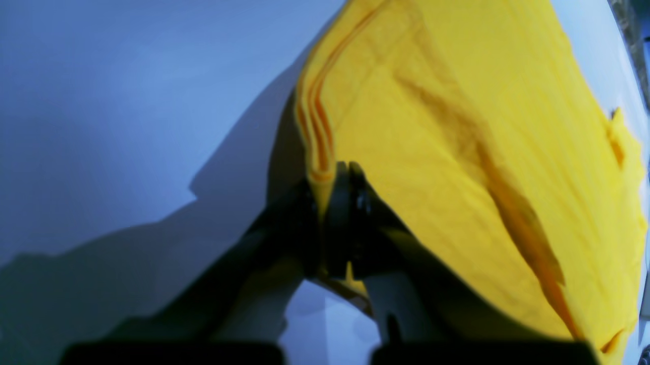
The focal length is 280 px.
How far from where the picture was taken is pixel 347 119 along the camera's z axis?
149 mm

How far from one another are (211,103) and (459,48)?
181mm

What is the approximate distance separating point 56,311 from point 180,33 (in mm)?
111

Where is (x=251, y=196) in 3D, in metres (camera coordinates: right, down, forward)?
(-0.035, 0.005, 0.122)

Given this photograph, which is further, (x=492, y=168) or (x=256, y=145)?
(x=492, y=168)

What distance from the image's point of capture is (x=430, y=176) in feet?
0.579

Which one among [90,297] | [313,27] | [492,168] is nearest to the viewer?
[90,297]

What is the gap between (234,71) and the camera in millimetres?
124

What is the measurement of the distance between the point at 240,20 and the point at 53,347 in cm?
14.3

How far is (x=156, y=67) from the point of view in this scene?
109 mm

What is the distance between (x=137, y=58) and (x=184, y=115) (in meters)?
0.027

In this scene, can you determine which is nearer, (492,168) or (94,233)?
(94,233)

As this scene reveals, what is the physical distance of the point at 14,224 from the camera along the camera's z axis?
0.086 m

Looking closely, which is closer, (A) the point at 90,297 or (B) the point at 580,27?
(A) the point at 90,297

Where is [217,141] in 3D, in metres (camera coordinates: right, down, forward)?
(-0.048, -0.019, 0.118)

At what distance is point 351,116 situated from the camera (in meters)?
0.150

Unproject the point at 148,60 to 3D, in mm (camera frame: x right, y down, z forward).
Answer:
(-72, -49, 108)

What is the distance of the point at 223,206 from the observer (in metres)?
0.116

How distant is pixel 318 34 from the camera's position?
14.7 centimetres

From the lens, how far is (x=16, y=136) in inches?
3.45

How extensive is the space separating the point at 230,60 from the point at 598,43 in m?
0.524

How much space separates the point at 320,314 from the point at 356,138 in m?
0.092

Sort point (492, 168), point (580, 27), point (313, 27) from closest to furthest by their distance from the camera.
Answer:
1. point (313, 27)
2. point (492, 168)
3. point (580, 27)
